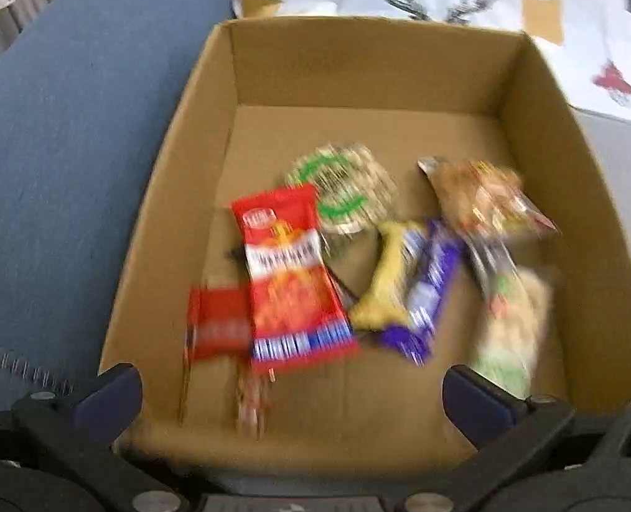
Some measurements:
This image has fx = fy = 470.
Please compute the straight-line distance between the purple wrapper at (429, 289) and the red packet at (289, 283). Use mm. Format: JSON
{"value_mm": 92}

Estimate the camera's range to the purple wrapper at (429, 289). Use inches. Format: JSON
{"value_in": 11.8}

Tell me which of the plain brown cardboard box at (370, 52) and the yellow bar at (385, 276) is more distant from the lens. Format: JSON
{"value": "plain brown cardboard box"}

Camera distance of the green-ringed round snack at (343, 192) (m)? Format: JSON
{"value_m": 0.343}

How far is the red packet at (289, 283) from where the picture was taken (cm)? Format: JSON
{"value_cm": 29.5}

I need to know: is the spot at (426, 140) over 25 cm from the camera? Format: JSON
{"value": true}

